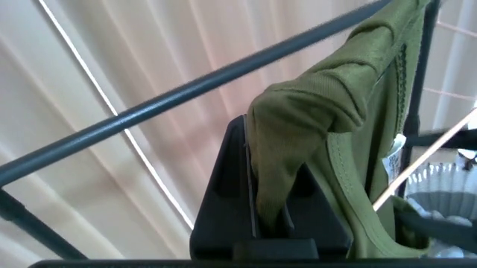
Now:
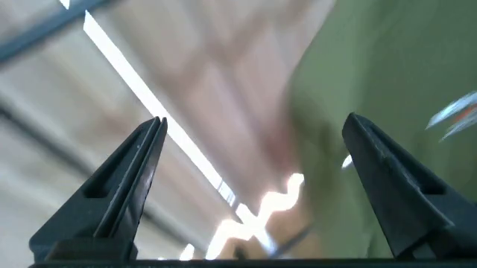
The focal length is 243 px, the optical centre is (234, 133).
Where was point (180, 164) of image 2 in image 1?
[166, 223]
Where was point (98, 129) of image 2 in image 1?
[91, 187]
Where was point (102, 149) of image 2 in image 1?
[90, 206]
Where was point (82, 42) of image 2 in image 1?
[93, 111]
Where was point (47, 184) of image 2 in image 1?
[23, 238]
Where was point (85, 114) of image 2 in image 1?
[81, 172]
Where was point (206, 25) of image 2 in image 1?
[212, 103]
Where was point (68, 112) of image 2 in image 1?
[64, 170]
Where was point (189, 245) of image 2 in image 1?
out of view
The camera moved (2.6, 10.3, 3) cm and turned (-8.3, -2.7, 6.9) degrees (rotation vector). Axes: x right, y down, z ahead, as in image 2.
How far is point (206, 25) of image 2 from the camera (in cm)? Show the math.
Match in image 1: (212, 103)
Lens distortion: small
Without the rotation = (212, 103) rotated by (8.3, 2.7, -6.9) degrees = (217, 69)
Shift in y = 69 - 25 = 44 px
Pixels from centre = 69 - 133 = -64 px
Depth = (focal length * move down - pixels from centre * move ahead) / shift = (243 * 10.3 - (-64) * 3) / 44 = (2502.9 - (-192)) / 44 = 2694.9 / 44 = 61.2 cm
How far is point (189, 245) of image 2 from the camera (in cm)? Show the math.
Match in image 1: out of view, so can't triangulate
Depth ~ 114.0 cm
